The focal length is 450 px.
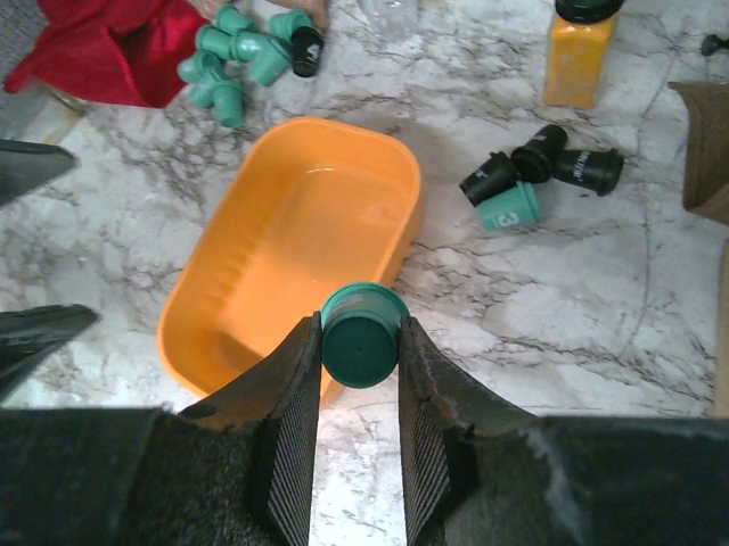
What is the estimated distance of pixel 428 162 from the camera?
0.409 metres

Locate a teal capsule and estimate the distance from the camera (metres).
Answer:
(360, 332), 0.138 metres

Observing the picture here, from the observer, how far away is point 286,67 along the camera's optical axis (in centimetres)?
49.6

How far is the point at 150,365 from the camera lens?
1.429 feet

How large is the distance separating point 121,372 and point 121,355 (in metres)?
0.018

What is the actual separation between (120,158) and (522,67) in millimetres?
464

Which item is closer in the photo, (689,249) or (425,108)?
(689,249)

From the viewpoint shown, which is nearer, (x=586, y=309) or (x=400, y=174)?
(x=586, y=309)

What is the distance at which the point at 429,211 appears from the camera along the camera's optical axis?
0.394m

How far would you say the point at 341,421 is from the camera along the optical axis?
1.194 ft

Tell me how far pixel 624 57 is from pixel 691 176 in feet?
0.409

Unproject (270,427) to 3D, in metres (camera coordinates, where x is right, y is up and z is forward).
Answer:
(-0.015, -0.023, 0.068)

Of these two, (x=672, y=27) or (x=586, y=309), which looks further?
(x=672, y=27)

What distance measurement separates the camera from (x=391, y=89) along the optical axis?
0.445 meters

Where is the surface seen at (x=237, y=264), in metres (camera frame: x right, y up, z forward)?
(-0.122, 0.010, 0.420)

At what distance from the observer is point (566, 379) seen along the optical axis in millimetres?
323

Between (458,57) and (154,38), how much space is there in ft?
1.292

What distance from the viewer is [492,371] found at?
1.115ft
